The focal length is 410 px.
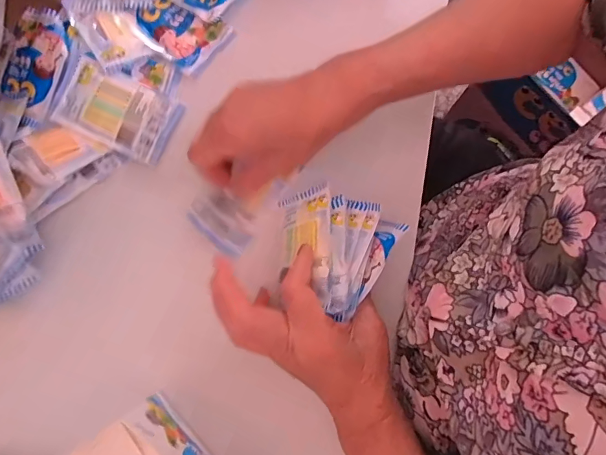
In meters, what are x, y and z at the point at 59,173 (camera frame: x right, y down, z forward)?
(-0.209, -0.047, 0.350)

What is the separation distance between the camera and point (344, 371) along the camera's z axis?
0.937 ft

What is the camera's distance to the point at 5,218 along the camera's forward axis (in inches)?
12.91

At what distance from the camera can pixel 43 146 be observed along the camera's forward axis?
0.348 meters

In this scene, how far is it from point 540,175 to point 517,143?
45.9 cm

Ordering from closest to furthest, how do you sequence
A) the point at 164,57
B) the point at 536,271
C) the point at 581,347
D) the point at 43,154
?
the point at 581,347 → the point at 536,271 → the point at 43,154 → the point at 164,57

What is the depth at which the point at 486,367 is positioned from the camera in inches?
9.83

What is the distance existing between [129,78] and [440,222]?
12.38 inches

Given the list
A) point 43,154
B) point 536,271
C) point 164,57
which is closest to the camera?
point 536,271

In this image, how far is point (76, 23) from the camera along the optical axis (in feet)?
1.208

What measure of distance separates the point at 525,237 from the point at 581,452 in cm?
11.0

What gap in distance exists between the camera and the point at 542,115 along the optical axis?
1.979 feet

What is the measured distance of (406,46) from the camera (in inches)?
11.57

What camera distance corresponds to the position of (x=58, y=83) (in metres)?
0.357

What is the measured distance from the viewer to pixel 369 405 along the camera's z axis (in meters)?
0.287

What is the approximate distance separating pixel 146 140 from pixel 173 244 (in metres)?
0.098

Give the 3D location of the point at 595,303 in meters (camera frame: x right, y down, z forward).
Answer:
(0.140, 0.036, 0.200)

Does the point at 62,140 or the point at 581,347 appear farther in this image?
the point at 62,140

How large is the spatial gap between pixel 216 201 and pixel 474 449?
0.821 ft

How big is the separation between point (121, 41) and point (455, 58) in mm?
294

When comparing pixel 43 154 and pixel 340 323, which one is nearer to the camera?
pixel 340 323

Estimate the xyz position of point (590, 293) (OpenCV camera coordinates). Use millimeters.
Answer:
(140, 32, 202)

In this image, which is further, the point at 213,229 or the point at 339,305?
the point at 213,229
